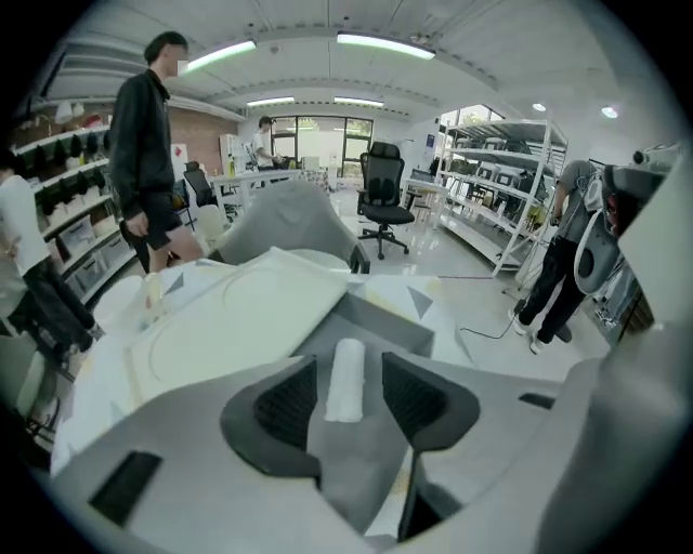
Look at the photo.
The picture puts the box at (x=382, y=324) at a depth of 0.21 metres.
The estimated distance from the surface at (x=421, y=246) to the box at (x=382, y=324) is 2.20 metres.
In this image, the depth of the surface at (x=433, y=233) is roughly 2.57 metres.
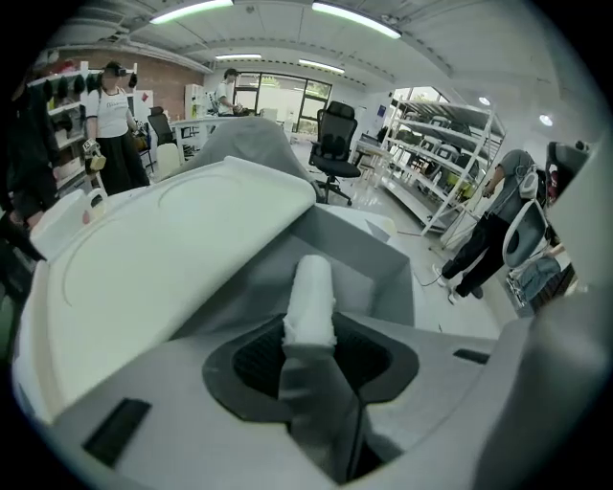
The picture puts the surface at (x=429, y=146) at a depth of 1.62 metres.
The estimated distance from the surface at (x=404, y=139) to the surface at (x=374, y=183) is 1.09 metres.
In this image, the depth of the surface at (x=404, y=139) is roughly 2.10 metres.
